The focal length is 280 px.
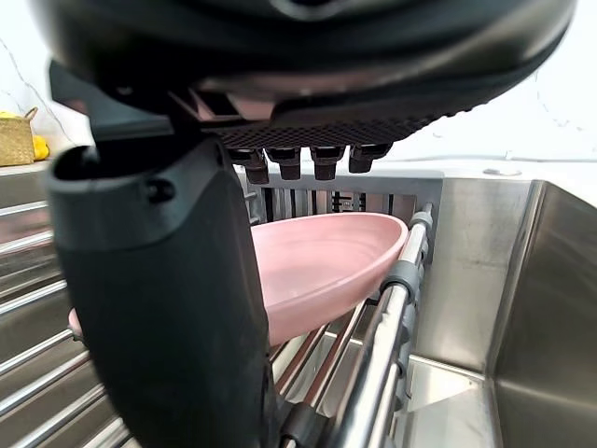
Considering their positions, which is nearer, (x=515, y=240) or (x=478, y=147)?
(x=515, y=240)

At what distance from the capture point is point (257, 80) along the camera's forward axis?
0.166 ft

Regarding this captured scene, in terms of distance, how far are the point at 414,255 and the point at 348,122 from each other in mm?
98

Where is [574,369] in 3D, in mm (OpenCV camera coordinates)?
(182, 95, 186)

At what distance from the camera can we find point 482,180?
239 millimetres

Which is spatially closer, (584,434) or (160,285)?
(160,285)

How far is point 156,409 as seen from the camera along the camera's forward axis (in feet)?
0.18

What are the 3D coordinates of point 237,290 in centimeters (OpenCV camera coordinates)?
(-1.5, 1.4, 6.3)

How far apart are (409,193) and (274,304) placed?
21.8 centimetres

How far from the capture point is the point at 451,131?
1.191 ft

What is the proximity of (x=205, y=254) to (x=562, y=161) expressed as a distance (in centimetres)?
42.3

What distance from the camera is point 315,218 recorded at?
0.879 feet

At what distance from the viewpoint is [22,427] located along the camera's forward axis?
15.2 cm

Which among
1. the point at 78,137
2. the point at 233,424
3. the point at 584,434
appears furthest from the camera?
the point at 78,137

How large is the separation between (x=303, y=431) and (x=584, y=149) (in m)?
0.42

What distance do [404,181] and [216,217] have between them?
246 mm

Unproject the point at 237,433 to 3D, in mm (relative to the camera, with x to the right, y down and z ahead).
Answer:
(-16, 49, 67)

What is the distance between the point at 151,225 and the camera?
46 mm

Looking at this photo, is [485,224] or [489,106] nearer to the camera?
[485,224]

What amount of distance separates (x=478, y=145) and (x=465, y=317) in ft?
0.71

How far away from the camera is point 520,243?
235mm

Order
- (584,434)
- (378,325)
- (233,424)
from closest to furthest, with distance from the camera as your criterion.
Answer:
(233,424) → (378,325) → (584,434)

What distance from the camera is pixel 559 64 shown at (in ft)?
1.00
